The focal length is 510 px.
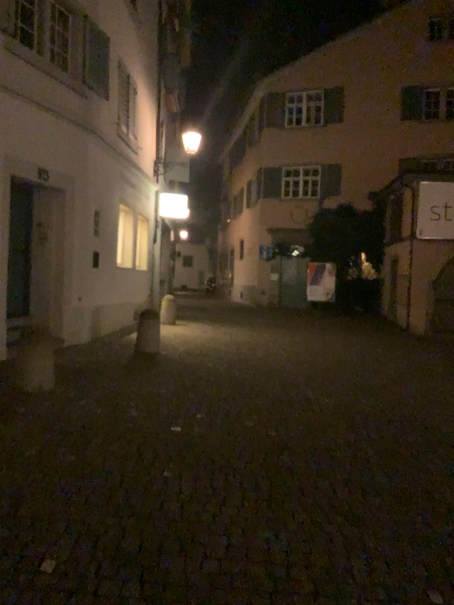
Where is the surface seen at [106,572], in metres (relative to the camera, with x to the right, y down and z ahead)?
(-0.56, 1.29, 2.39)

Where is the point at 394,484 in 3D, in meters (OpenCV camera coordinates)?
(1.20, 1.34, 3.62)

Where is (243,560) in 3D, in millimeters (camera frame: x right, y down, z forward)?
(88, 1331, 2564)

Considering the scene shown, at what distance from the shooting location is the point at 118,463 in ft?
11.8

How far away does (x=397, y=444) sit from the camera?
4434 millimetres

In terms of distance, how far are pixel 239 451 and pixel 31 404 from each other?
2021 millimetres

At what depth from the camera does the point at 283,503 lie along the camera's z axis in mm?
3201

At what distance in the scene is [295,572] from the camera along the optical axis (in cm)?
250

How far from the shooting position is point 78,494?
10.2 feet

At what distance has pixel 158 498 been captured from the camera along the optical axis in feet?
10.3

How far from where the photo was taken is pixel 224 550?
8.64ft

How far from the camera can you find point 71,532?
8.81 ft

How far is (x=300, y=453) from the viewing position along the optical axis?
4078 mm

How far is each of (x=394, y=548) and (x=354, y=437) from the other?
1786 mm
